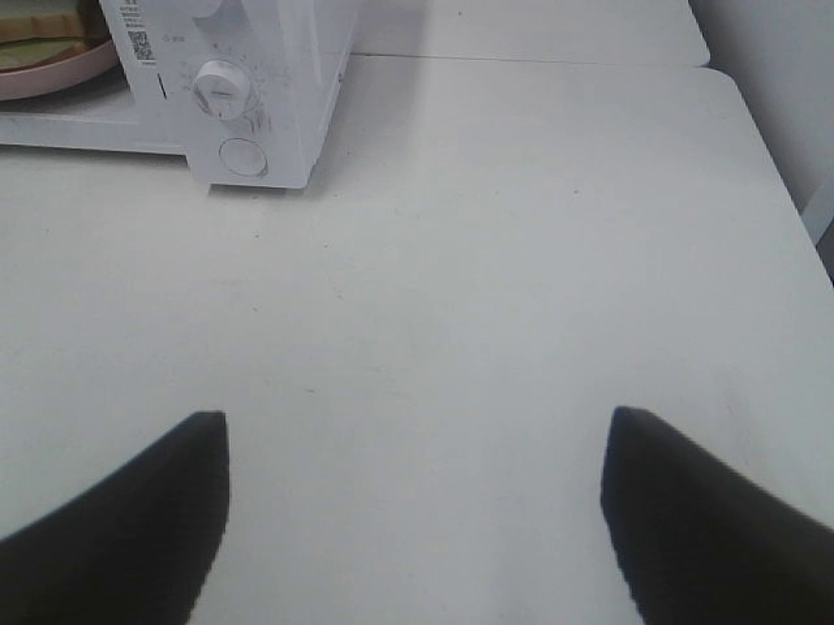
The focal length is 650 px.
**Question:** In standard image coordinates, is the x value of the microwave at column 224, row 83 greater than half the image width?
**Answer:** no

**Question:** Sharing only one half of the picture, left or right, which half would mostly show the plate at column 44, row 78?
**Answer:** left

